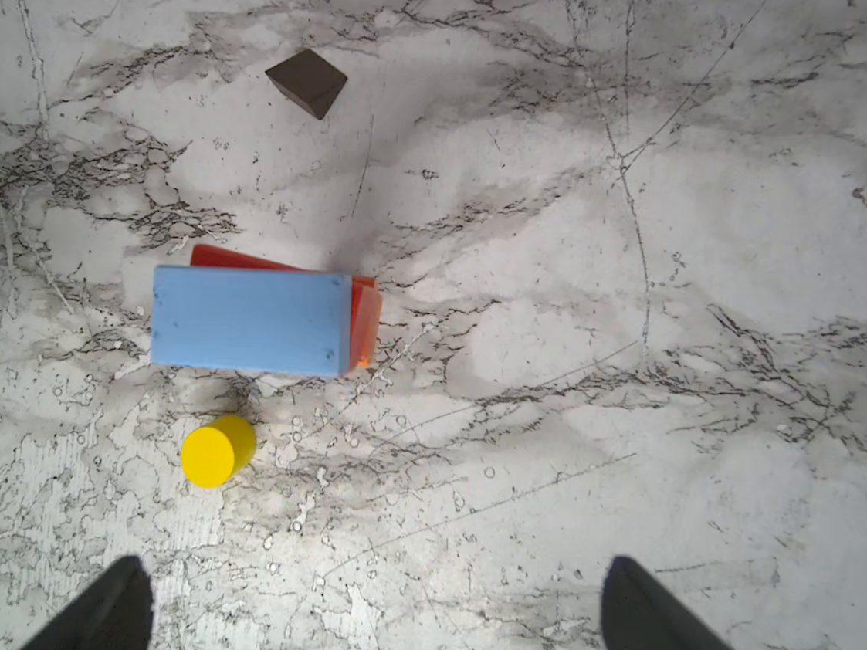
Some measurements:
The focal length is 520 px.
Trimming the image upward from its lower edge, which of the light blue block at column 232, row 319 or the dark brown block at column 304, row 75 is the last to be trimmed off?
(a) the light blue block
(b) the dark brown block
b
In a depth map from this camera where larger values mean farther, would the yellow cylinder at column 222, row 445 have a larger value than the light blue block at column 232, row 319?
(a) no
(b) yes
b
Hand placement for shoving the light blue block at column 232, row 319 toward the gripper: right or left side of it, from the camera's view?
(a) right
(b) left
b
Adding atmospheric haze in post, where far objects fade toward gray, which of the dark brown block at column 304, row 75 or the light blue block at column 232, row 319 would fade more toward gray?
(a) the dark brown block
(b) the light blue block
a
